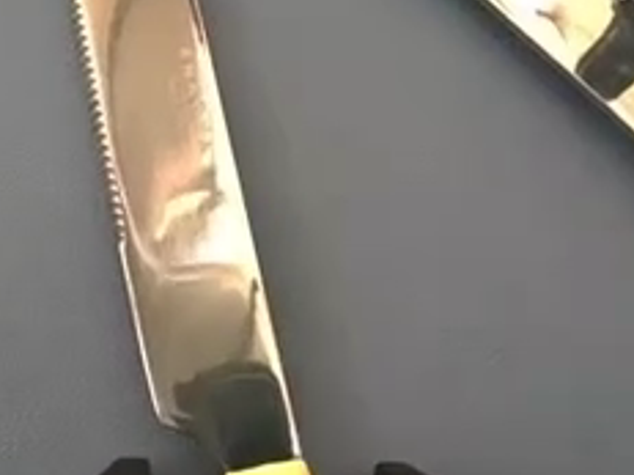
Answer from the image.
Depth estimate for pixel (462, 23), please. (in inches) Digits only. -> 4.2
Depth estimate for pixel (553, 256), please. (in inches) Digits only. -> 4.0
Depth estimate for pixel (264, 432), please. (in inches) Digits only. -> 3.6
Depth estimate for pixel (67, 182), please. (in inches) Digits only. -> 3.8
